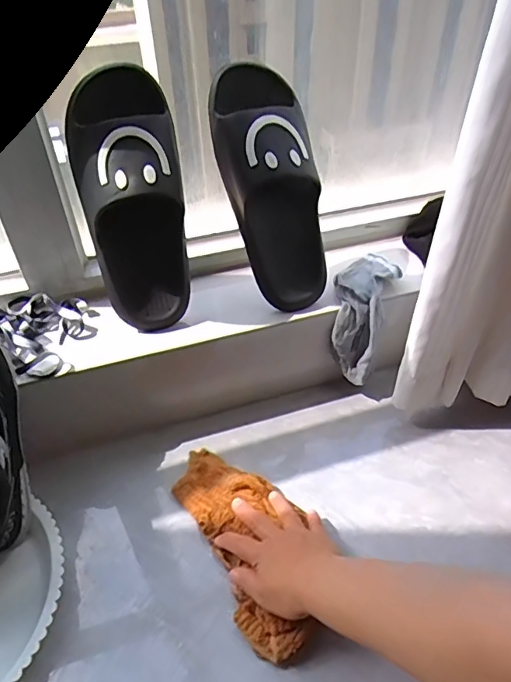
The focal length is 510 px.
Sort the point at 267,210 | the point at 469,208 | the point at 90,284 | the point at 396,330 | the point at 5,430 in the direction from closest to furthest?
the point at 469,208 < the point at 5,430 < the point at 267,210 < the point at 90,284 < the point at 396,330

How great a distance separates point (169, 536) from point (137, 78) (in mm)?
484

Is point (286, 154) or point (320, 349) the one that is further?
point (320, 349)

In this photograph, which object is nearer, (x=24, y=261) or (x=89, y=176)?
(x=89, y=176)

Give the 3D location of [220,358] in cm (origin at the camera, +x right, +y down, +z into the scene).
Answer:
(-4.7, 2.4, 68.7)

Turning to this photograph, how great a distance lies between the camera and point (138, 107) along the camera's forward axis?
53.2 cm

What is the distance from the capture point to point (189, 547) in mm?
537

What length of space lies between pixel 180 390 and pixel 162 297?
145mm

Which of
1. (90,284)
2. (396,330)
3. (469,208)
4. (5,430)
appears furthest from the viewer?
(396,330)

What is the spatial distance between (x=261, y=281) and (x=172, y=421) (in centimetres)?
22.6

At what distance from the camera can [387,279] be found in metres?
0.64

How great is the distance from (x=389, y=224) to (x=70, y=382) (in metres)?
0.48

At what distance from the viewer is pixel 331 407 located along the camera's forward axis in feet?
2.20

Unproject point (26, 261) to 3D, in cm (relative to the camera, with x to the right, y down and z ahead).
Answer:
(-27.9, -9.7, 62.3)

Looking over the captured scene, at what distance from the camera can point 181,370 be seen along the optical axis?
0.69m

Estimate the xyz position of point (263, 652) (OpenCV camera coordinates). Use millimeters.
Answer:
(7, 277, 454)

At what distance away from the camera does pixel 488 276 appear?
1.917 feet

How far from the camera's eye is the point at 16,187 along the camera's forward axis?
56.6cm

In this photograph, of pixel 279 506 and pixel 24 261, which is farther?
pixel 24 261

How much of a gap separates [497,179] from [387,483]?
344 millimetres

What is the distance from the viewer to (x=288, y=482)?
59.7 cm

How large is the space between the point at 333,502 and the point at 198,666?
0.686 ft

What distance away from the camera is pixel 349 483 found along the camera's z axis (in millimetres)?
585
